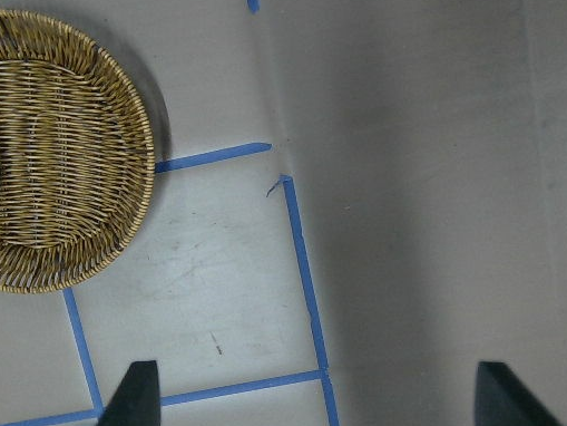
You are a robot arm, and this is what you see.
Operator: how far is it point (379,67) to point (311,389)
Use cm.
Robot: 32.1
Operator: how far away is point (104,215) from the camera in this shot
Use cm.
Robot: 48.6
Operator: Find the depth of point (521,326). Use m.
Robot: 0.517
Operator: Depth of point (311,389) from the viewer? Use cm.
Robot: 52.4
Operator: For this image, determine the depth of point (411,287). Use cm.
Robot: 50.9
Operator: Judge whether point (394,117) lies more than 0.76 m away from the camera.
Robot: no
